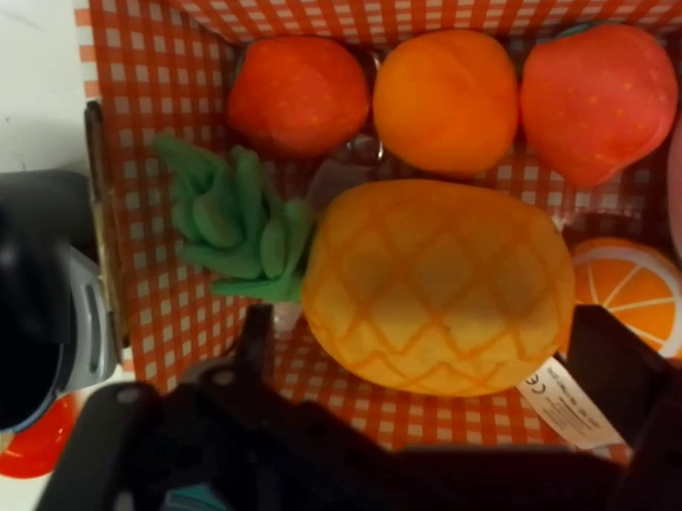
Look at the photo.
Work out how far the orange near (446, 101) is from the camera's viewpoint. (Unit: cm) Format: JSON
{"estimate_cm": 19.7}
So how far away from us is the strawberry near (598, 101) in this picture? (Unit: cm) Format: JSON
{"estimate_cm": 18.8}
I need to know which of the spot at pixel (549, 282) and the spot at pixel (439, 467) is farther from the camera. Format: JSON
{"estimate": "spot at pixel (549, 282)"}
